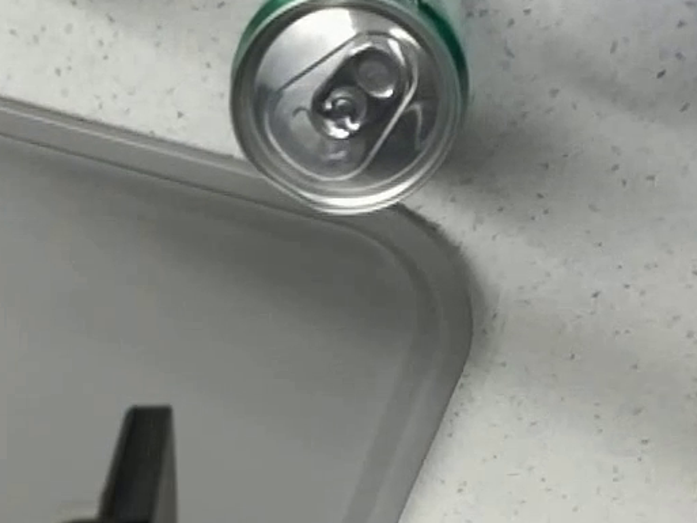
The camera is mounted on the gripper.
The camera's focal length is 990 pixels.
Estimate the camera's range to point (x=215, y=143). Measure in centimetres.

36 cm.

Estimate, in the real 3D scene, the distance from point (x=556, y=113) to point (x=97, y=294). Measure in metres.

0.19 m.

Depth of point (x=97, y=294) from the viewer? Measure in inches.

15 in.

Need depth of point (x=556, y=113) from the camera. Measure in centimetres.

34 cm.

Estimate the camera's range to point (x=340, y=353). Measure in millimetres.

396 mm.

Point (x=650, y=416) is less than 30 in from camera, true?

Yes.

